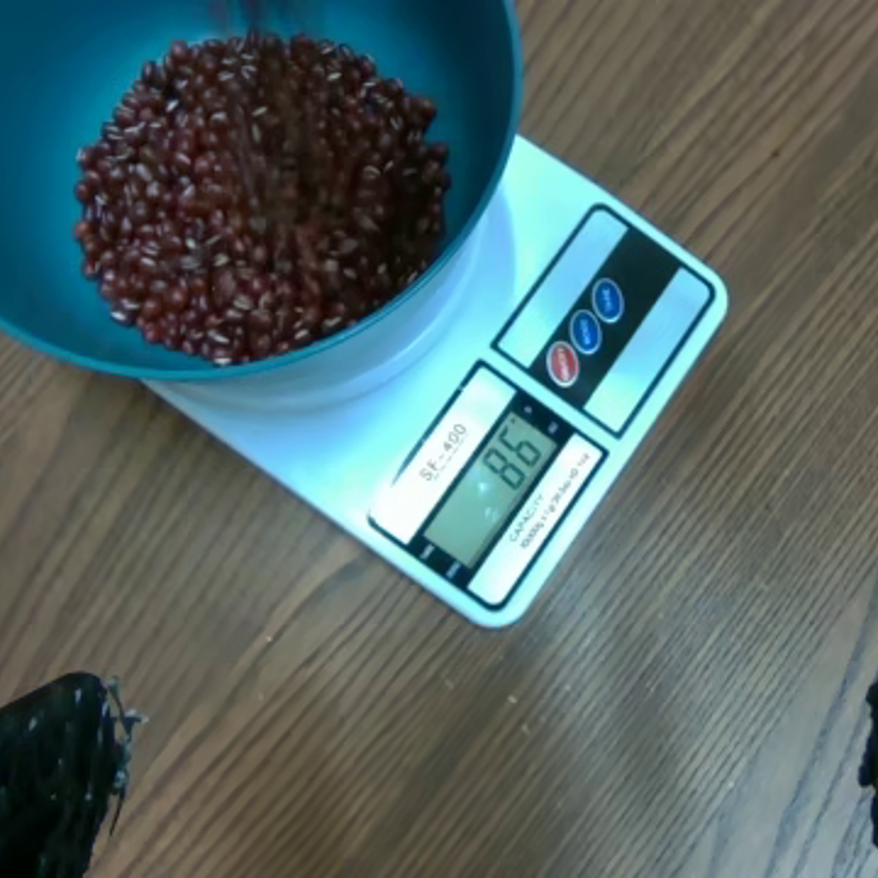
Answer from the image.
Operator: If I want the fingers aimed exactly at the bowl at (3, 71), how do I shift them without going forward?
Robot: Aligning the claw with the bowl at (3, 71) in the gripper frame takes 0.148 m left and 0.068 m up.
Operator: Can you confirm the jaws are lined up with the display at (513, 454) to within 0.03 m?
Robot: No.
Operator: Fingertips to the white scale at (454, 430), what's the distance?
Robot: Distance from the fingertips to the white scale at (454, 430): 0.180 m.
